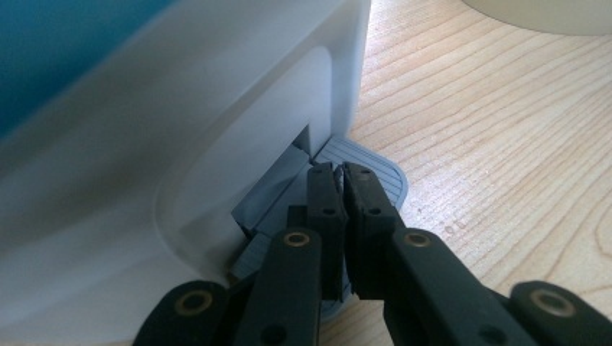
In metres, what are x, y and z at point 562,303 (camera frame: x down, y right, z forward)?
(0.023, 0.044, 0.054)

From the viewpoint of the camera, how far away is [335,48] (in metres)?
0.088

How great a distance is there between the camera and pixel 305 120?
10.2 centimetres

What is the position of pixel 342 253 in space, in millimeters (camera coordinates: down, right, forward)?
(20, 9, 78)

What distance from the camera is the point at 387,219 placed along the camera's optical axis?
73 mm

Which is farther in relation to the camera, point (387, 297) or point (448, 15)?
point (448, 15)

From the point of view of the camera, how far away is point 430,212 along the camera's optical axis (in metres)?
0.121

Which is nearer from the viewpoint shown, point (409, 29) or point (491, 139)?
point (491, 139)

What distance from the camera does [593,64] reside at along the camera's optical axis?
0.514 ft

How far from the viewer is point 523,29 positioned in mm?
174

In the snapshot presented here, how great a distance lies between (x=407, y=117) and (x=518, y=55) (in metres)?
0.076

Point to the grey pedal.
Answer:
(376, 169)

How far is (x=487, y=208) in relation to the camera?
120 mm

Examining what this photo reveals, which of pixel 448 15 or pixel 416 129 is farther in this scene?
pixel 448 15

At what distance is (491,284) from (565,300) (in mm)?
58

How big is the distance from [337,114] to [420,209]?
0.162 ft

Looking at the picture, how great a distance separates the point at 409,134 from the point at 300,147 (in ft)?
0.198

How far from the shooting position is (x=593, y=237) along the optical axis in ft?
0.368
